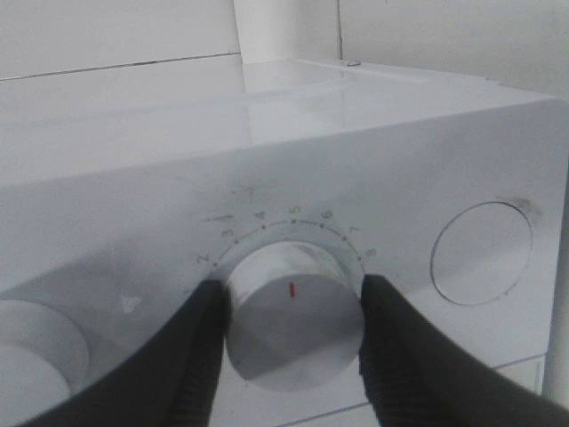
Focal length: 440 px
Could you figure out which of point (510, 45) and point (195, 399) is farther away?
point (510, 45)
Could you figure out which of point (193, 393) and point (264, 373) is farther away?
point (264, 373)
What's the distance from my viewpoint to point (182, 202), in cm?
Around 11.3 cm.
